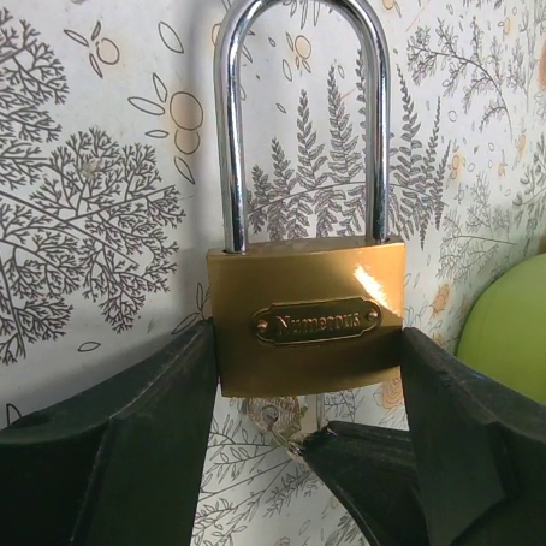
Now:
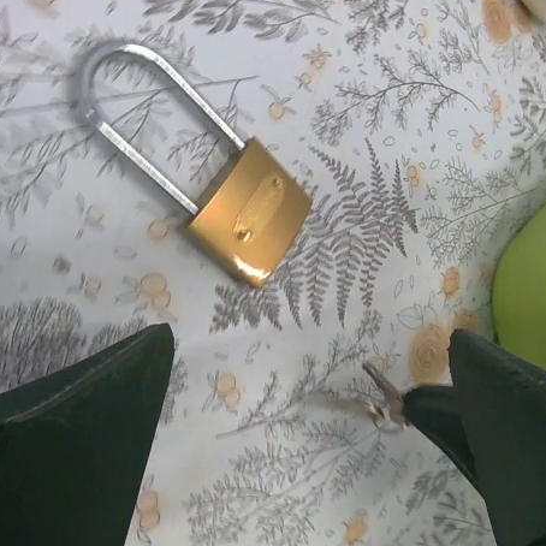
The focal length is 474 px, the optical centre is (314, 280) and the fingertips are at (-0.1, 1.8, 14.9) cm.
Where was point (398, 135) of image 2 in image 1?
[460, 115]
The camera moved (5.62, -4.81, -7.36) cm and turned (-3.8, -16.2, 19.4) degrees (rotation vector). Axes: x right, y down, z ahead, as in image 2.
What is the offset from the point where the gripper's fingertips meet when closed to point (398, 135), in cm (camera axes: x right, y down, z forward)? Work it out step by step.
In image 1: (460, 115)
Lens distortion: small
Corrected for the turn = (460, 115) rotated by (3.8, 16.2, -19.4) degrees = (546, -14)
Parallax in y = -14 - 135 = -149 px
Pixels from centre = -14 - 280 = -294 px
Depth = (focal length · move down - pixels from centre · move ahead) / parallax = (474 · (-4.81) - (-294) · (-7.36)) / (-149) = (-2279.94 - 2163.84) / (-149) = -4443.78 / (-149) = 29.8 cm
Right of the camera = (x - centre x) · depth / focal length = (398 - 314) · 29.8 / 474 = 5.3 cm
Down from the camera = (y - centre y) · depth / focal length = (135 - 280) · 29.8 / 474 = -9.1 cm
Offset = (right, down, depth) - fingertips = (5.3, -9.1, 29.8) - (-0.1, 1.8, 14.9) = (5.4, -10.9, 14.9) cm
Would the fingertips close on that exact spot? no
